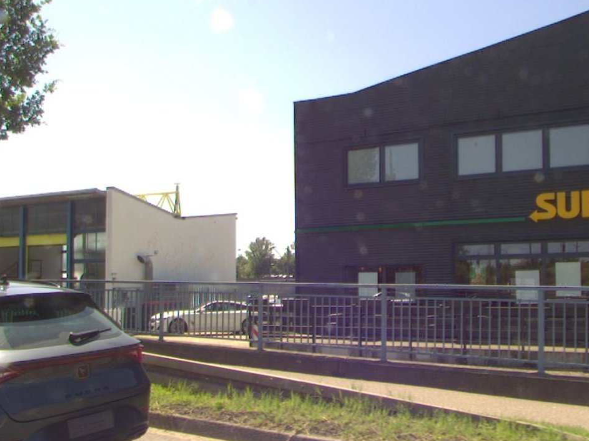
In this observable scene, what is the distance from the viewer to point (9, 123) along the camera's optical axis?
11.6 m

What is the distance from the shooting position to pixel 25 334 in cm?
396

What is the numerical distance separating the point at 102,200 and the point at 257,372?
21560 millimetres

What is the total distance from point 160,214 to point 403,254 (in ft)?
56.0

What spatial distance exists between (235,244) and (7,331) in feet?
111

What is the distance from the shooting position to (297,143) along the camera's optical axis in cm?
1927

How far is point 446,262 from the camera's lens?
16856 mm

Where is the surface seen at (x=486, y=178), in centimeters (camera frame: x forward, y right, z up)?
(1654, 519, 107)

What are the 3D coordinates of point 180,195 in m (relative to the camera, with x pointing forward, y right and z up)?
(32.98, -6.05, 1.24)

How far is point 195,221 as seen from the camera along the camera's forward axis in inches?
1338

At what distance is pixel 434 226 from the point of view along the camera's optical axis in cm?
1709

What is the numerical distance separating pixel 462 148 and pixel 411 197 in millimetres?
1905

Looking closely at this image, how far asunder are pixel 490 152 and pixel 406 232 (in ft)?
10.1

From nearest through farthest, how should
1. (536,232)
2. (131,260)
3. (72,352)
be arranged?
1. (72,352)
2. (536,232)
3. (131,260)

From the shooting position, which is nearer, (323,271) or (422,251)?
(422,251)

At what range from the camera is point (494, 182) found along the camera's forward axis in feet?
54.1

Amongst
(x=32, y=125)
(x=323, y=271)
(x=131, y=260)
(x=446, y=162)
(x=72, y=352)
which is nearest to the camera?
(x=72, y=352)

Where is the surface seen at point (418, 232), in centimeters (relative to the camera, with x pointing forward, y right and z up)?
(1730, 353, -35)

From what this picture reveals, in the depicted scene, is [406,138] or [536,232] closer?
[536,232]

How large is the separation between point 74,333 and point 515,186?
560 inches

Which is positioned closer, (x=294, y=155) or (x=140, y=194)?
(x=294, y=155)

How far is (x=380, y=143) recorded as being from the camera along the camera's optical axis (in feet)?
59.3

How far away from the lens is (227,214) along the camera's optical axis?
36.8m
